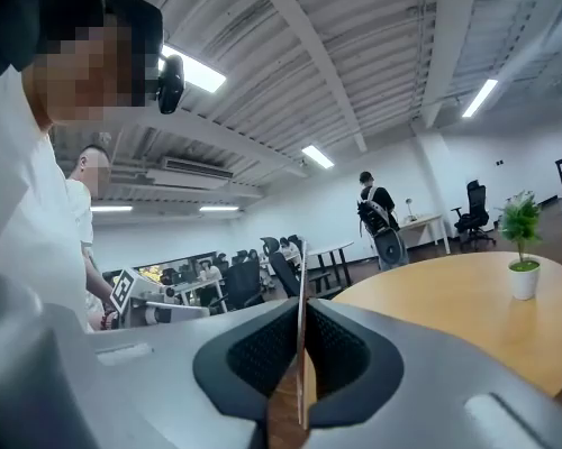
**Question:** The spot at x=168, y=223 further away than the spot at x=414, y=146? (yes/no)
**Answer:** Yes

**Question:** How far does the camera sit from the spot at x=370, y=147 (meters)? Tell me briefly.
**Answer:** Relative to the camera, the spot at x=370, y=147 sits at a depth of 3.55 meters.

**Question:** Guess how far the spot at x=417, y=238 is from the lens. In meters, please. Tell me briefly.
**Answer:** The range from the camera to the spot at x=417, y=238 is 3.14 meters.

**Question:** Depth to the spot at x=460, y=154, please. In meters, please. Tell me briefly.
**Answer:** Measured from the camera, the spot at x=460, y=154 is 2.34 meters away.

